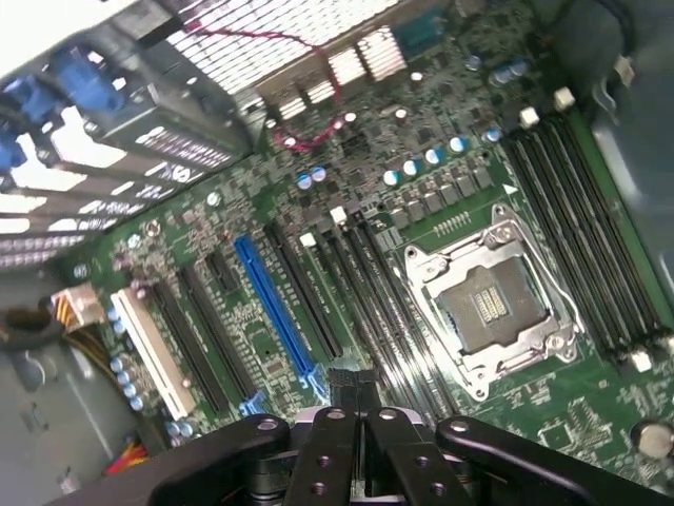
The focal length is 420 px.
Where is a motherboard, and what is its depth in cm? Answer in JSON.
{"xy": [450, 250], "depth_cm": 24.1}
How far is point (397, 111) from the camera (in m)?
0.236
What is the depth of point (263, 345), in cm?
25.9
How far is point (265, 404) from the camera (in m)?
0.263
